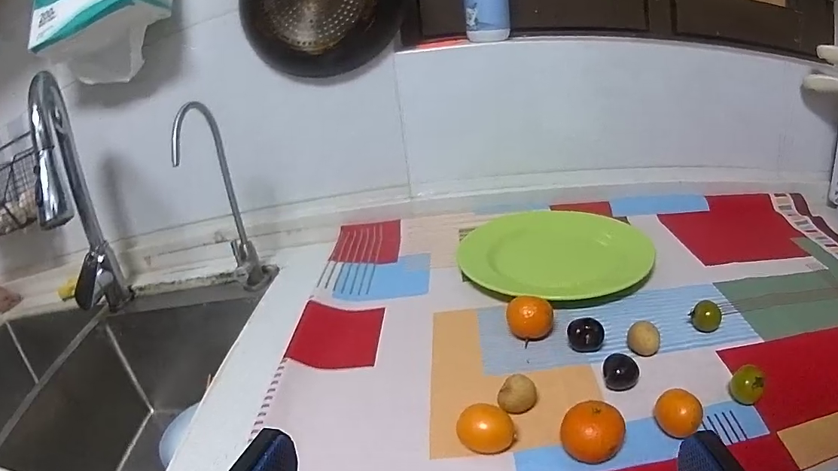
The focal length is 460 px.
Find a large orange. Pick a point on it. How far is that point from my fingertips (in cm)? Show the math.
Where the fingertips would meet: at (486, 421), depth ~ 13.1 cm
Large orange: at (595, 427), depth ~ 26.8 cm
Ahead = object depth - fingertip depth = 26.8 - 13.1 = 13.7 cm
Right of the fingertips ~ 6.6 cm
Down from the fingertips ~ 4.2 cm
Straight-line distance = sqrt(ahead**2 + right**2 + down**2) = sqrt(13.7**2 + 6.6**2 + 4.2**2) = 15.8 cm
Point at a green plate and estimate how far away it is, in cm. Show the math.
Pixel: (549, 254)
Edge pixels: (457, 251), (654, 259)
Size in the image = sqrt((654 - 457)**2 + (259 - 251)**2) = 197 px
Actual size ~ 21.7 cm
Depth = focal length * actual size / size in the image = 460 * 21.7 / 197 = 50.7 cm
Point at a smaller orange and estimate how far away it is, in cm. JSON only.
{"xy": [678, 410], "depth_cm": 27.7}
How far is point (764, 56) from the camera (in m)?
0.536
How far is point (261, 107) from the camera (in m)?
0.537
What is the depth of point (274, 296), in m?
0.503
